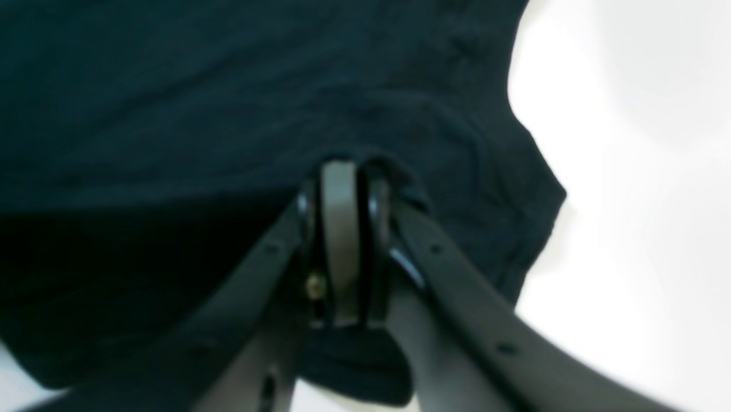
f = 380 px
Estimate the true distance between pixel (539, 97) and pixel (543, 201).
6.3 cm
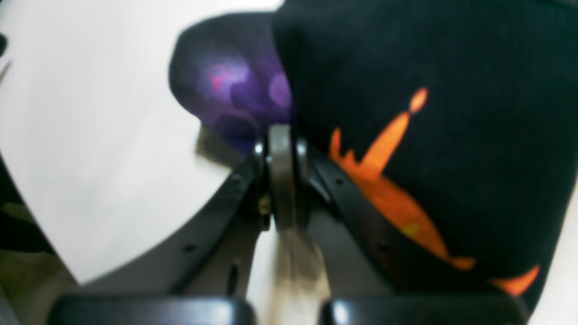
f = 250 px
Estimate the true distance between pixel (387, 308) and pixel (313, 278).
9.1 cm
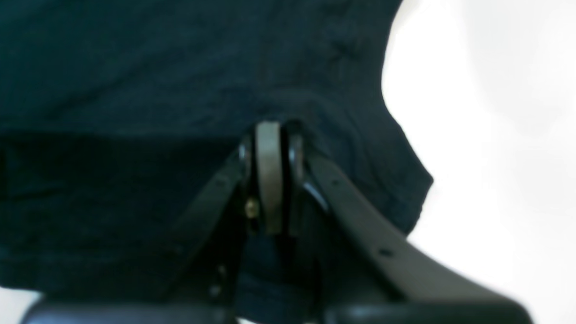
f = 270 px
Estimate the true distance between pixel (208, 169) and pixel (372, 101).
9.9 cm
